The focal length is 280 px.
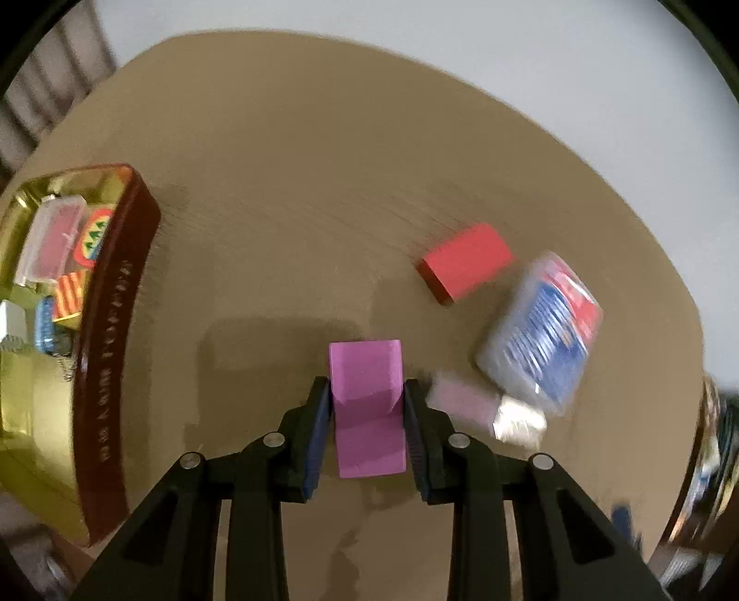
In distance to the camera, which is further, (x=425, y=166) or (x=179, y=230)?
(x=425, y=166)

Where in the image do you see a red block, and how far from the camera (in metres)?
(467, 261), 0.169 metres

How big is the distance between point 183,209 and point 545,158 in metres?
0.355

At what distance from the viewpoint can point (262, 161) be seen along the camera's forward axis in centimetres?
18.4

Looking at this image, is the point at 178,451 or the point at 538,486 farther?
the point at 178,451

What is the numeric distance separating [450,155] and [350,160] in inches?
3.49

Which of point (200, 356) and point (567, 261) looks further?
point (567, 261)

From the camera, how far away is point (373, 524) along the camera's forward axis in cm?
14.0

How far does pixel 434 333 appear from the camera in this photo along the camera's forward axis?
17.5cm

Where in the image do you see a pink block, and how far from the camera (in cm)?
(367,407), 11.5 cm

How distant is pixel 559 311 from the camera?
0.149m

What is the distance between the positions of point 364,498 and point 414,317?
116 mm

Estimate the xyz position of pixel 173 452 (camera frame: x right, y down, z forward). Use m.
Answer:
(-0.121, 0.087, 0.130)

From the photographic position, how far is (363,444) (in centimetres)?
11.2

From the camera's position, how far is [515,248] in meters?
0.202

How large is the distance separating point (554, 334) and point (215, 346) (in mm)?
204

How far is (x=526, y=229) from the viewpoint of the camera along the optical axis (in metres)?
0.209

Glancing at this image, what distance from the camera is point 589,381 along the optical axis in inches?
7.49

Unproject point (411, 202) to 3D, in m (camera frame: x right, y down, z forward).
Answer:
(0.031, -0.079, 0.194)
